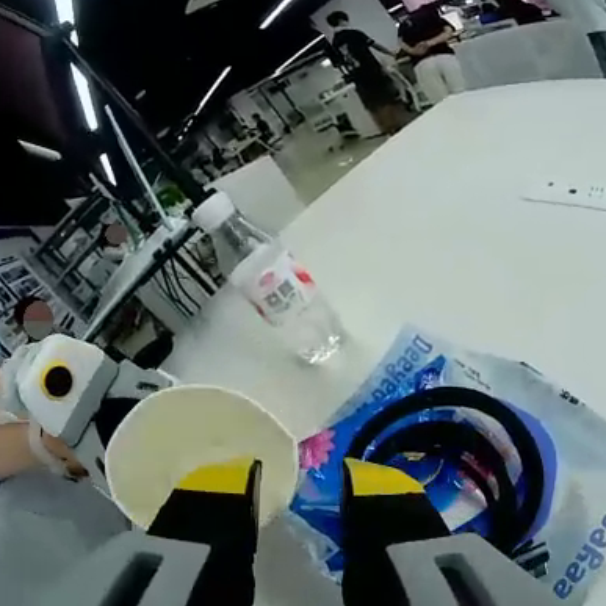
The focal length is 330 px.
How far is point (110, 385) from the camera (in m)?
0.22
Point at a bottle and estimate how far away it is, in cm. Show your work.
Pixel: (260, 268)
Endpoints: (246, 297), (290, 257)
Span in pixels = √((290 - 246)² + (297 - 257)²) = 59 px
Actual span ≈ 4.7 cm
Distance = focal length × actual span / span in pixels = 330 × 4.7 / 59 = 26.3 cm
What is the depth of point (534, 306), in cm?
20.5
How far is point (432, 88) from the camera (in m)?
1.98
